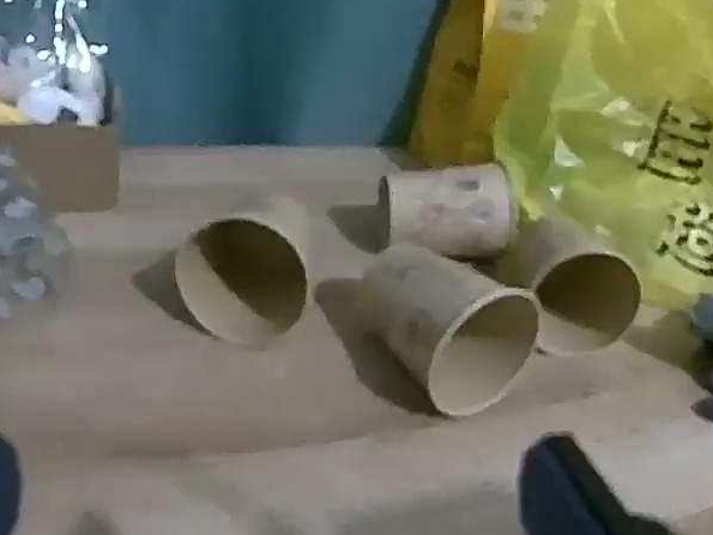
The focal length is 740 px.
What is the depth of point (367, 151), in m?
0.637
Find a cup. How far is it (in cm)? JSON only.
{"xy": [423, 312], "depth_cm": 33.4}
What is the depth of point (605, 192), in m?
0.467
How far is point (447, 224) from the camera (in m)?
0.442
